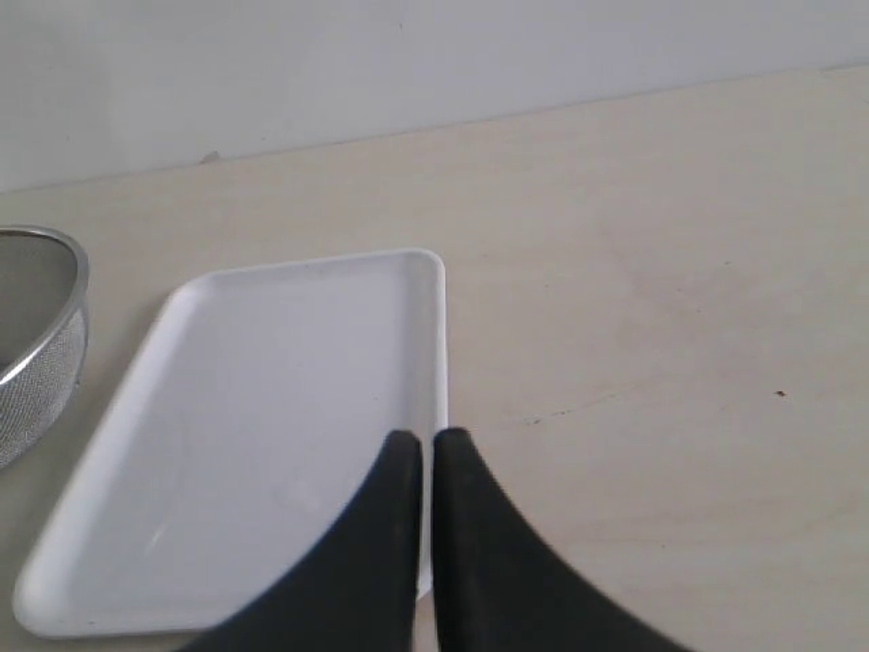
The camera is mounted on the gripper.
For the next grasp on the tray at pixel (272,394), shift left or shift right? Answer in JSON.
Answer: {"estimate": "left"}
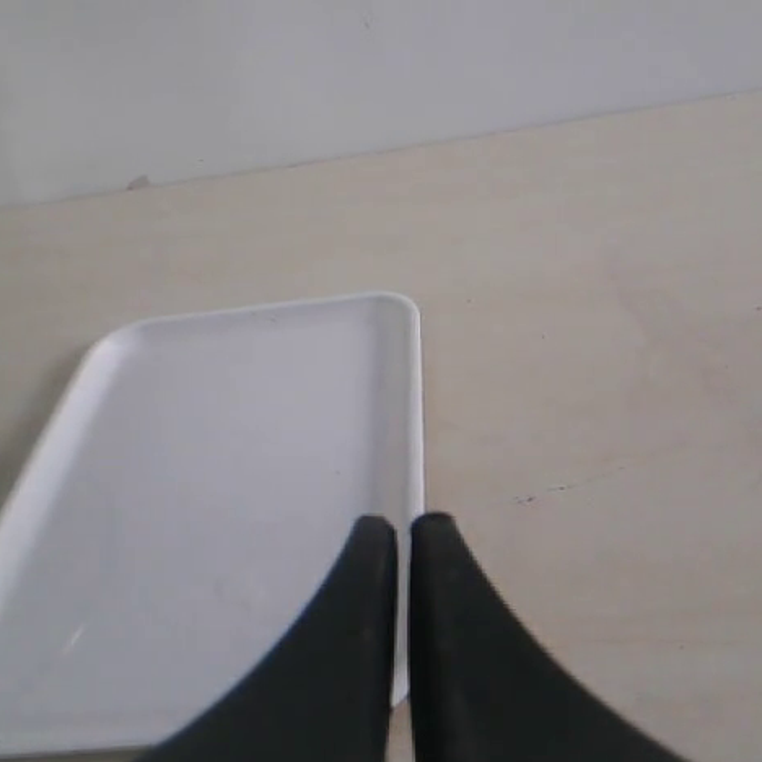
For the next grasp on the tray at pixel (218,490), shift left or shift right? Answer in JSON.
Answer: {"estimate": "left"}
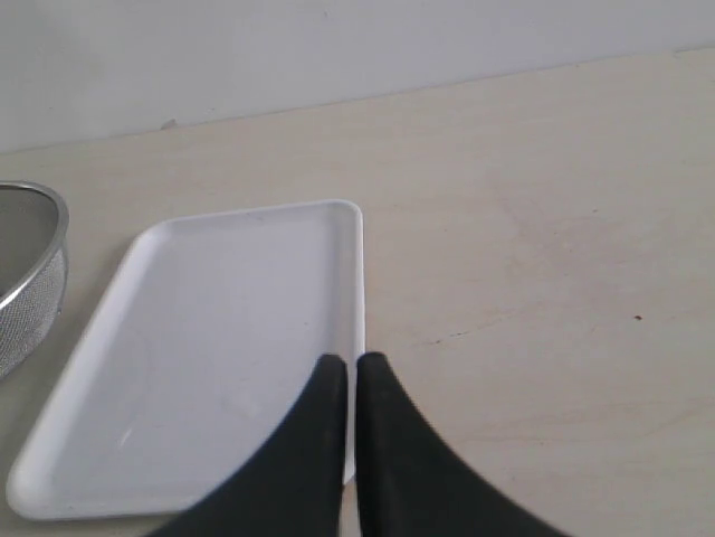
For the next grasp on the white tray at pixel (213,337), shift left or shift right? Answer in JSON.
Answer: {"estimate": "left"}
